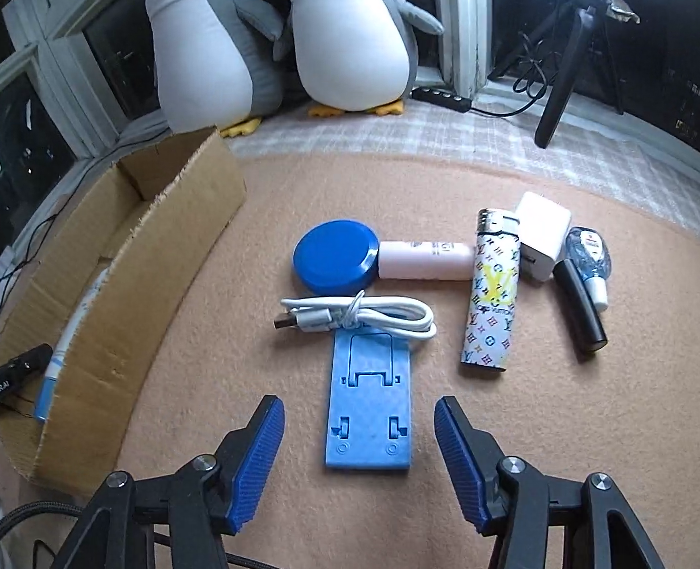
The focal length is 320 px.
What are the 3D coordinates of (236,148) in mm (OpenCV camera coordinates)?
(-127, -155, 318)

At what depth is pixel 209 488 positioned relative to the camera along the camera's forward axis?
0.06 meters

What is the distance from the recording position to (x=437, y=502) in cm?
10.9

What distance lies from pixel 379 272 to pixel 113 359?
6.20 inches

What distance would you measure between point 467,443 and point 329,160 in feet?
0.80

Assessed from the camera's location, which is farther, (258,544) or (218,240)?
(218,240)

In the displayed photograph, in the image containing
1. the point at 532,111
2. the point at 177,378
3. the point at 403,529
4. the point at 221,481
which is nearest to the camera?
the point at 221,481

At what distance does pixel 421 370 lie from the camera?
146 millimetres

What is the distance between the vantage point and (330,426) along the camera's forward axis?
0.13 m

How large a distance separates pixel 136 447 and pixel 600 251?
30.8cm

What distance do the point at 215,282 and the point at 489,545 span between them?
220mm

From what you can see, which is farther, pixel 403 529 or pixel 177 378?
pixel 177 378

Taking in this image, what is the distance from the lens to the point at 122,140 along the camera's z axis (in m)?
0.51

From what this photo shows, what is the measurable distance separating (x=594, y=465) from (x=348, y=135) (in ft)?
1.05

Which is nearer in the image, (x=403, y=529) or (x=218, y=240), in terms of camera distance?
(x=403, y=529)

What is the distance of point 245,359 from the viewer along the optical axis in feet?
0.54

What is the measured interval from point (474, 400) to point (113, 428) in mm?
204

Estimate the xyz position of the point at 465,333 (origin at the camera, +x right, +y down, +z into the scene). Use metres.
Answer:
(0.055, 0.023, 0.143)

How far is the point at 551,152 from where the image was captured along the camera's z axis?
23.9cm

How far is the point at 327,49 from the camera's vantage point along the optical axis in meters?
0.24

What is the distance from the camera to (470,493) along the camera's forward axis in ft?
0.22

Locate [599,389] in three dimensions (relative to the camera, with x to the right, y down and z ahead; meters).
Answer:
(0.131, 0.051, 0.120)

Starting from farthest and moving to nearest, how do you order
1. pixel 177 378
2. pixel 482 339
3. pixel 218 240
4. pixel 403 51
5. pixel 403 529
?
pixel 403 51 > pixel 218 240 > pixel 177 378 > pixel 482 339 > pixel 403 529
